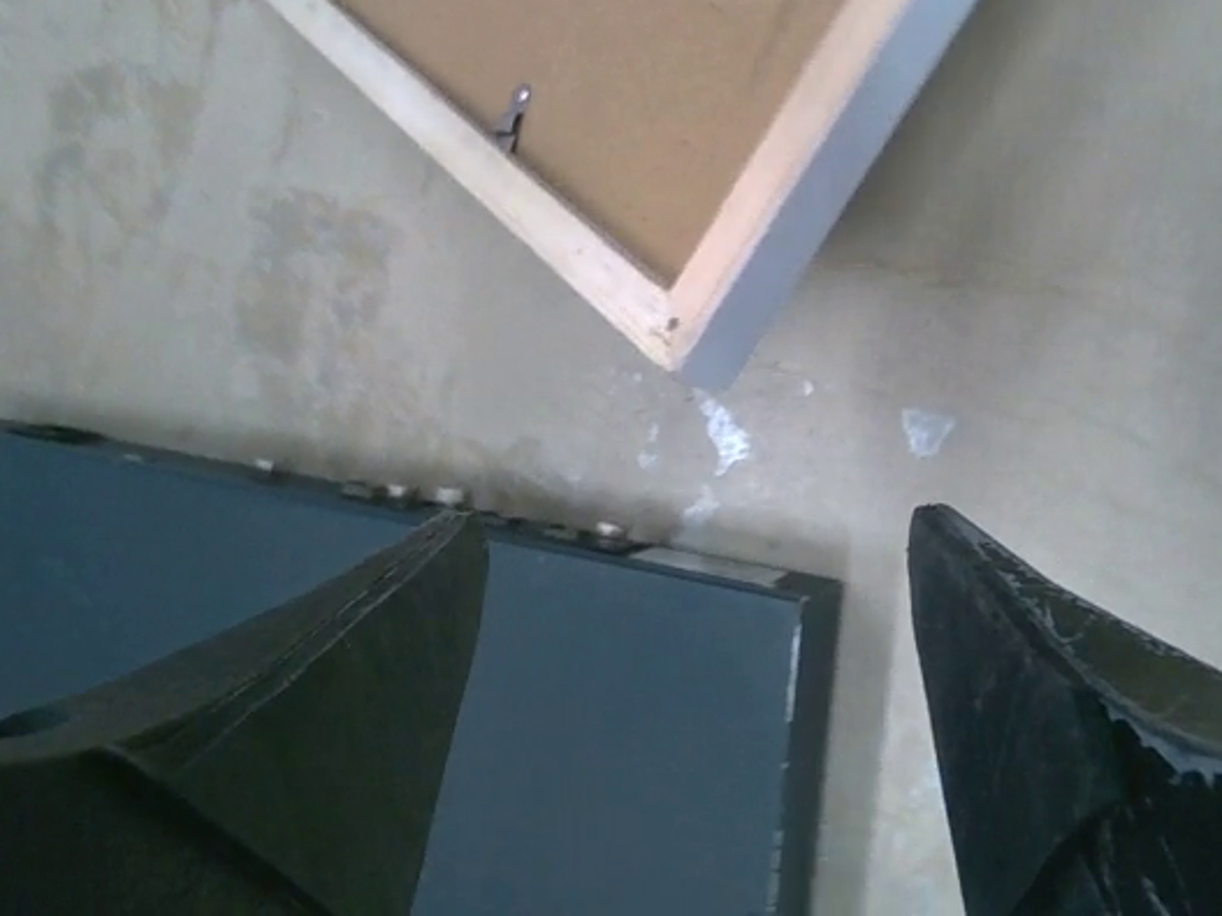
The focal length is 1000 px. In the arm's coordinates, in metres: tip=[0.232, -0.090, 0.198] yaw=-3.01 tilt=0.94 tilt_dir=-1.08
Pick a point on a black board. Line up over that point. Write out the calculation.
Black board: pixel (587, 731)
Where the gripper would land: (973, 461)
Error right in the image ≈ -0.111 m
Error up in the image ≈ -0.086 m
Image right, in the arm's axes = (cos(yaw), sin(yaw)) = (cos(-3.01), sin(-3.01)) = (-0.991, -0.131)
Image up, in the arm's axes = (-sin(yaw), cos(yaw)) = (0.131, -0.991)
Move = error right × image right + error up × image up = -0.111 × (-0.991, -0.131) + (-0.086) × (0.131, -0.991) = (0.099, 0.100) m
Goal = tip + move = (0.232, -0.090) + (0.099, 0.100) = (0.331, 0.010) m
Distance to move = √(0.099² + 0.100²) = 0.141 m
Lined up already (within 0.02 m)? 0.141 ≥ 0.02, so no
